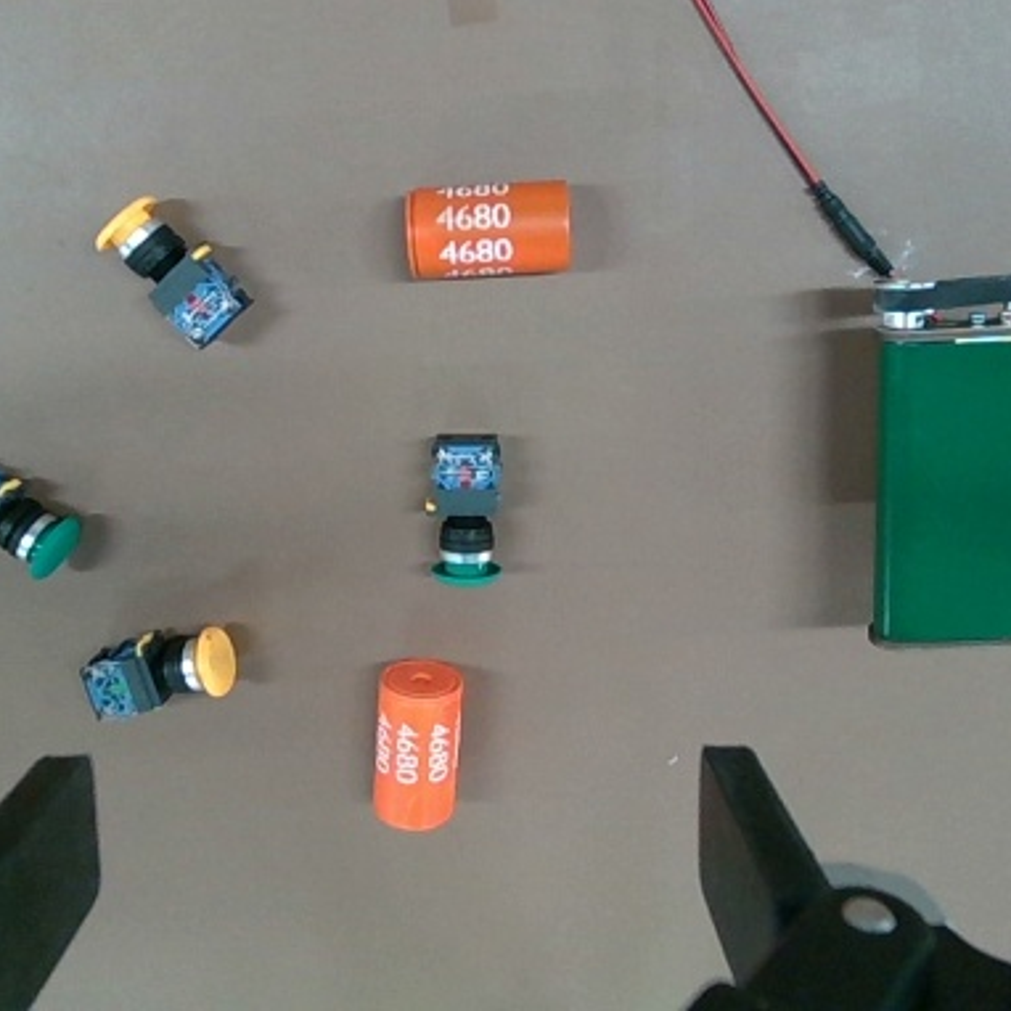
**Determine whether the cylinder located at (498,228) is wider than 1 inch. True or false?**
true

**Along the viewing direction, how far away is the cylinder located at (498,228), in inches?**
19.5

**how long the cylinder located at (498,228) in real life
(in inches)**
3.1

